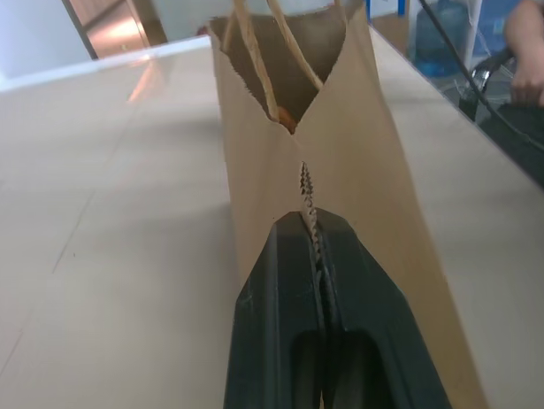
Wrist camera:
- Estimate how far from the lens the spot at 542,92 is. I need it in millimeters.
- approximately 733 mm
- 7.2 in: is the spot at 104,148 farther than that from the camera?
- yes
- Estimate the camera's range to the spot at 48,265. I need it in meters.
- approximately 0.267 m
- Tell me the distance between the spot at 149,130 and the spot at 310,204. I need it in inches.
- approximately 14.5 in
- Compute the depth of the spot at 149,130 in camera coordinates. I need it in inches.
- approximately 16.0 in
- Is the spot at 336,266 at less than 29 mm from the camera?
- no
